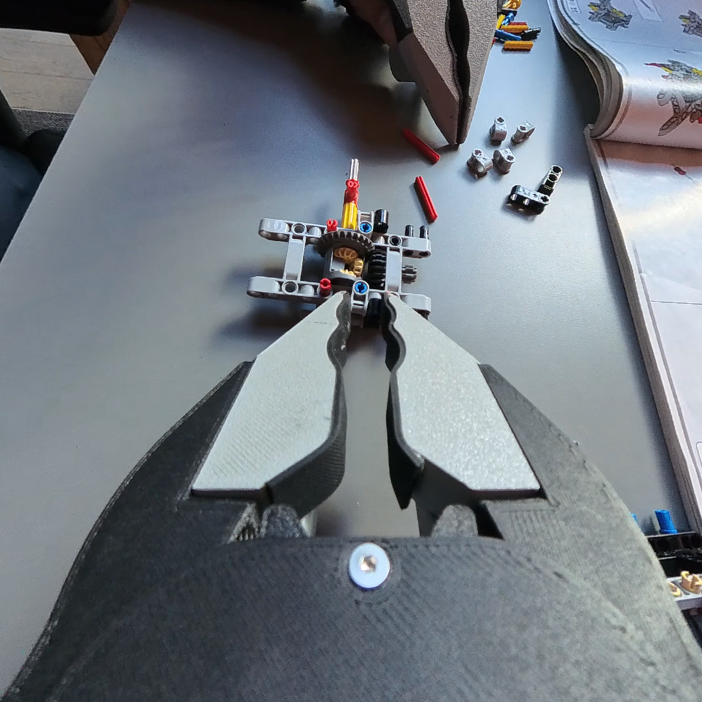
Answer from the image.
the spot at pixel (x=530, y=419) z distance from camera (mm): 78
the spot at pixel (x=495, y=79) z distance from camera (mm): 239
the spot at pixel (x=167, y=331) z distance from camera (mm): 169
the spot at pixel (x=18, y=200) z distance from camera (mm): 241
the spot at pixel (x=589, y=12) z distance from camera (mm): 267
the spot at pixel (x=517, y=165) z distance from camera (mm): 213
